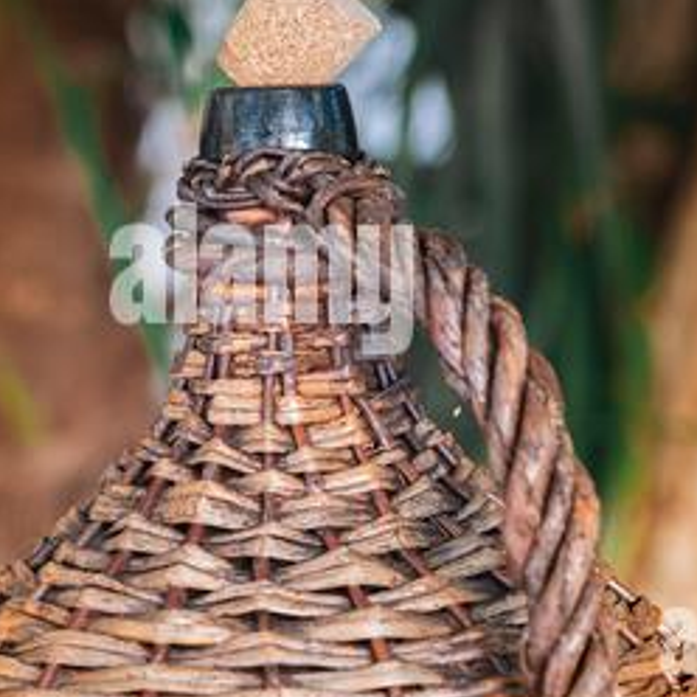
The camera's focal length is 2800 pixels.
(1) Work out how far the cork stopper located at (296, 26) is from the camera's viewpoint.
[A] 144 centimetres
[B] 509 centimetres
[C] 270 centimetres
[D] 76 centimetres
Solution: [D] 76 centimetres
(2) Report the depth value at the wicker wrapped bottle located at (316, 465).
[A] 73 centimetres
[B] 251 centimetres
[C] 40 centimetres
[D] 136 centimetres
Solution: [A] 73 centimetres
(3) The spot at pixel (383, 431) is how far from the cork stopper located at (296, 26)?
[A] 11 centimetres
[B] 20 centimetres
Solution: [A] 11 centimetres
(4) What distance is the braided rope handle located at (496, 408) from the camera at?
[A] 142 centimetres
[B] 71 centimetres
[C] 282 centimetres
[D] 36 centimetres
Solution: [B] 71 centimetres
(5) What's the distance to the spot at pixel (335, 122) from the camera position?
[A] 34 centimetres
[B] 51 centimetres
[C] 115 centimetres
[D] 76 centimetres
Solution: [D] 76 centimetres
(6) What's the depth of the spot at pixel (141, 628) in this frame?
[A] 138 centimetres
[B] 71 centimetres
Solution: [B] 71 centimetres
